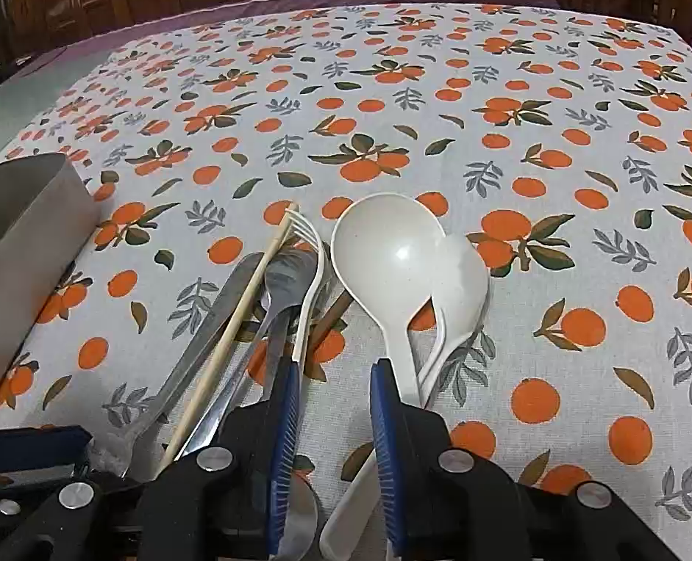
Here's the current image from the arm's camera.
What depth does the camera see point (429, 176) at (centimetres)? No need to be exact.
=> 27 centimetres
Depth reading at point (15, 75) (centimetres)? No need to be exact.
=> 123 centimetres
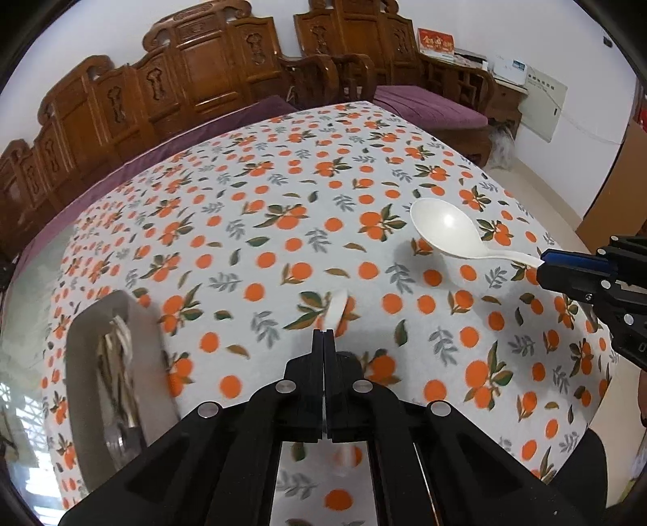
What depth does the camera see point (199, 94) at (centimetres)? No need to be exact.
=> 80 centimetres
Depth reading at point (200, 473) (centimetres)? No need to be exact.
=> 4 centimetres
